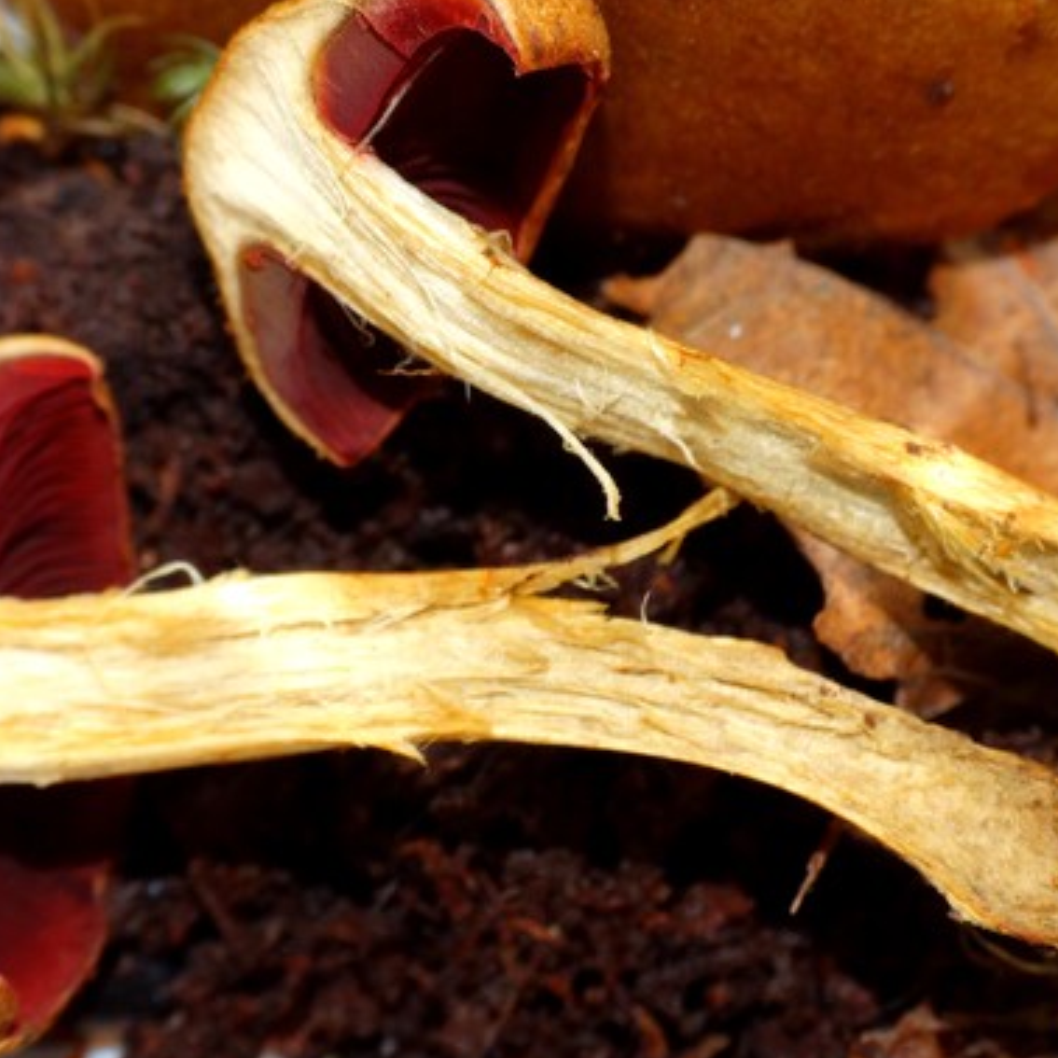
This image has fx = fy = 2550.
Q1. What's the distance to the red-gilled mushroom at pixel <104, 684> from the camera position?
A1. 10.7 cm

